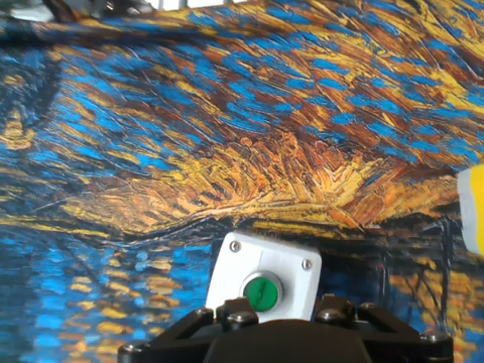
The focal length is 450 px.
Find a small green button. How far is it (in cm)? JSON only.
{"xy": [261, 290], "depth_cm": 30.6}
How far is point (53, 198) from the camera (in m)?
0.400
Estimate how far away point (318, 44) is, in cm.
40.3
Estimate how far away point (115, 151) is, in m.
0.401
